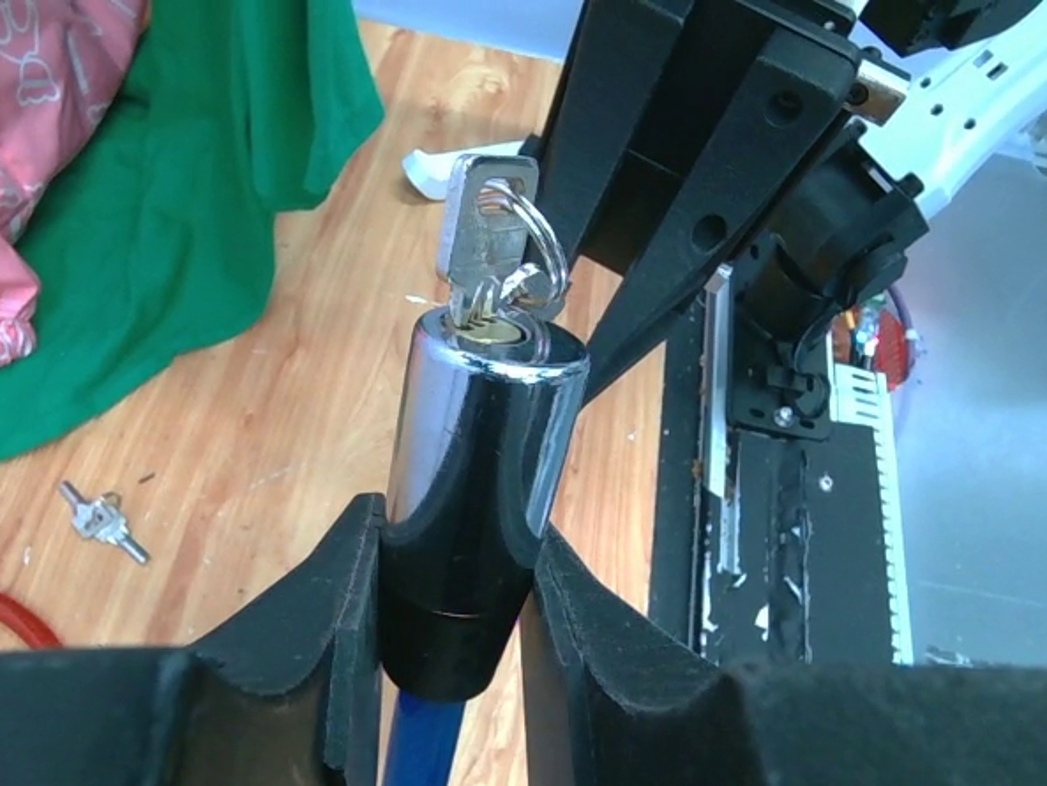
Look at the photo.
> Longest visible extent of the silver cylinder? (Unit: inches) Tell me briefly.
It's about 2.3 inches long.
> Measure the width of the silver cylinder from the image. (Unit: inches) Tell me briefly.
0.9 inches
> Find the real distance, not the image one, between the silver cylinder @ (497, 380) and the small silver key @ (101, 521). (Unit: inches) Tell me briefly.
It's about 15.7 inches.
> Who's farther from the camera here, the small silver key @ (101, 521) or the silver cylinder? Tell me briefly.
The small silver key, by depth.
